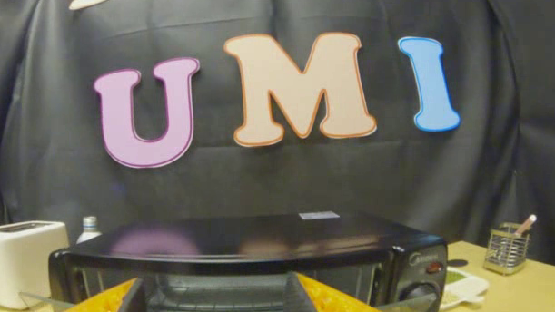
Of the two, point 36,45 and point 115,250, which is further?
point 36,45

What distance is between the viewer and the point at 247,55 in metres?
0.718

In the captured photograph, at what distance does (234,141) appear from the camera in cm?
70.3

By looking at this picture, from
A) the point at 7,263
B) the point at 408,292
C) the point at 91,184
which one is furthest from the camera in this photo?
the point at 91,184

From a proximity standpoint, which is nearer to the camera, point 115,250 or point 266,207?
point 115,250

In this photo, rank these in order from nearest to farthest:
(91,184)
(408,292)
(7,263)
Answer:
(408,292) → (7,263) → (91,184)

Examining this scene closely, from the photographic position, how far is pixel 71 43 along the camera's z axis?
718 mm

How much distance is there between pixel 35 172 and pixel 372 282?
889 millimetres

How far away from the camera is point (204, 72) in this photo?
0.713 m

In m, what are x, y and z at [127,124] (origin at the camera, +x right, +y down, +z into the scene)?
(-0.381, -0.097, 0.692)

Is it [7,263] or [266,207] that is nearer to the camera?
[7,263]

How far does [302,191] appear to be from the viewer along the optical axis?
70.7 cm

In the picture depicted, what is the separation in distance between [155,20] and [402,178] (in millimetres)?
849

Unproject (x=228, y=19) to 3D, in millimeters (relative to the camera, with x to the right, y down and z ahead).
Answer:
(-117, -435, 737)

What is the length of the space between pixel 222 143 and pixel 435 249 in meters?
0.569

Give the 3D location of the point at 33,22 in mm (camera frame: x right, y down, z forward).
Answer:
(-846, -590, 699)

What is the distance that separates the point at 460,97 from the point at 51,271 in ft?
3.269

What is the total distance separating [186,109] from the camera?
0.701m

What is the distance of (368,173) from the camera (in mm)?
723

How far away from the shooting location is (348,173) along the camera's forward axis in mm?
719

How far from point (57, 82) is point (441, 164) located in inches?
45.18

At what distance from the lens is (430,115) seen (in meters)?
0.746

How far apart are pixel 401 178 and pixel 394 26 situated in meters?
0.501
